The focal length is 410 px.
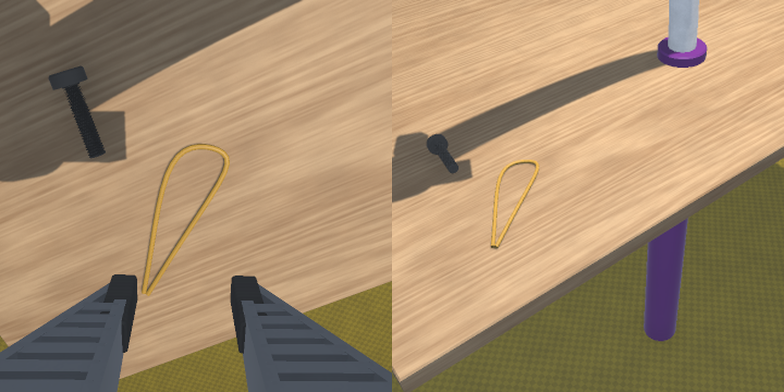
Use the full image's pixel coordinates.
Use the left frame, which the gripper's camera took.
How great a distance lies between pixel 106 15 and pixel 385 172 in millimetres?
294

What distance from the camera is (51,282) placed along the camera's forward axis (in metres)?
0.435

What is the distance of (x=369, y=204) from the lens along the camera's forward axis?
0.415 metres

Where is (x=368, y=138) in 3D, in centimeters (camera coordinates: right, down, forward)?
(16.2, -5.4, 39.1)

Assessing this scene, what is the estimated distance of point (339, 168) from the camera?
1.313ft

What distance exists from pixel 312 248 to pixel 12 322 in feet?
1.092

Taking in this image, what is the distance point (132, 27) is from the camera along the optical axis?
0.350 metres

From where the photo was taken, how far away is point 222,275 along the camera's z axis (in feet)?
1.438

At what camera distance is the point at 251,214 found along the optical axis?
414 mm

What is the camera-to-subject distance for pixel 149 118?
0.377 m

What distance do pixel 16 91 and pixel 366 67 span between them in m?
0.310

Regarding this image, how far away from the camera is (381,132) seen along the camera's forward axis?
1.276ft

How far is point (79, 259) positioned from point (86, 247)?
0.052ft

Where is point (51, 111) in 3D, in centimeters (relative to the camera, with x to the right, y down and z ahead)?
(-13.0, -7.6, 37.2)
